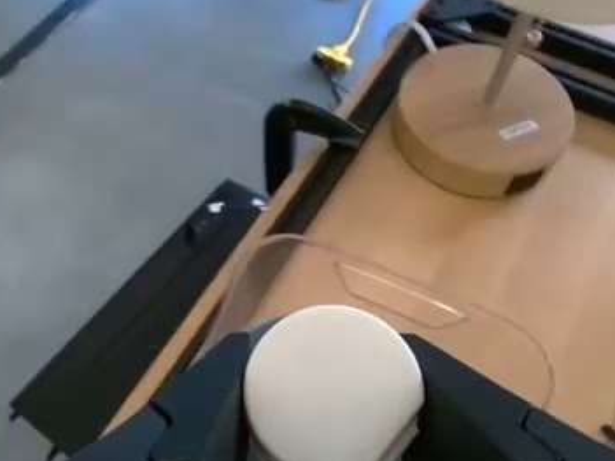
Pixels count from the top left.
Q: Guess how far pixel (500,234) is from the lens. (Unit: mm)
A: about 444 millimeters
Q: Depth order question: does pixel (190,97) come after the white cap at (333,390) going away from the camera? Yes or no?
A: yes
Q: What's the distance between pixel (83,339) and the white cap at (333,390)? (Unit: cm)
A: about 73.4 centimeters
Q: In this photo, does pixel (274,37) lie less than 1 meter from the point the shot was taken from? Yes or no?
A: no
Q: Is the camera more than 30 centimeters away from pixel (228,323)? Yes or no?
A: yes
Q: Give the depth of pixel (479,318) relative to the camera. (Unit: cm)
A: about 40.6 centimeters
